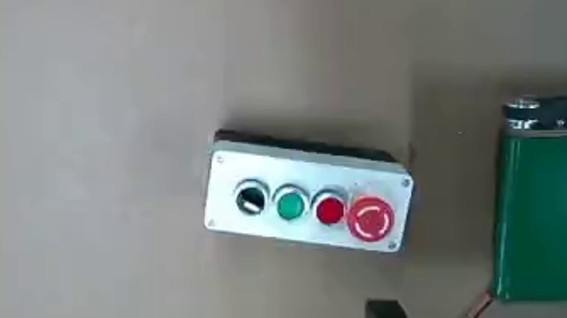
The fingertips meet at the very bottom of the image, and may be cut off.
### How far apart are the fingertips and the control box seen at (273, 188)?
The fingertips are 40.1 cm from the control box seen at (273, 188).

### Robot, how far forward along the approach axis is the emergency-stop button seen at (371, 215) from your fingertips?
About 37.6 cm along the axis.

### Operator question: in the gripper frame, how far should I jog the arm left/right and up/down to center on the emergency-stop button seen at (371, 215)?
The in-plane displacement from the gripper axis to the emergency-stop button seen at (371, 215) amounts to 13.4 cm to the right and 9.5 cm down.

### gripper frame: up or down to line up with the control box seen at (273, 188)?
To aim directly at the control box seen at (273, 188), the end effector must shift, in its own frame, down.

